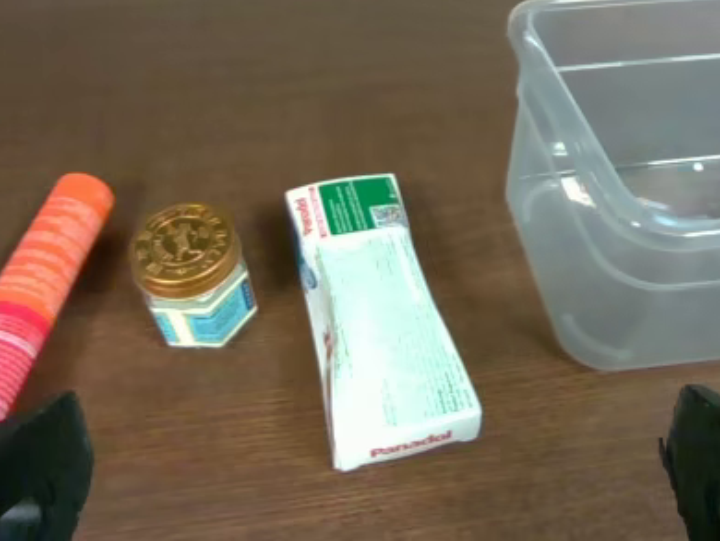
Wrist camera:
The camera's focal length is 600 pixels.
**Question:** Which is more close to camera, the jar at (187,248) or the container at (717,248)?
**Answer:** That's the container.

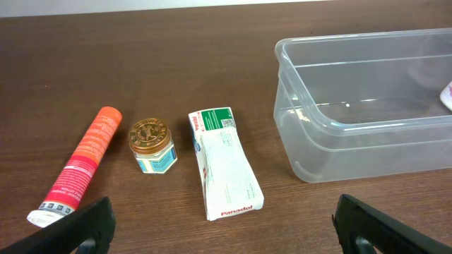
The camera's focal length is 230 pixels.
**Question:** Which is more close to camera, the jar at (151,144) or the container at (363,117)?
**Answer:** That's the jar.

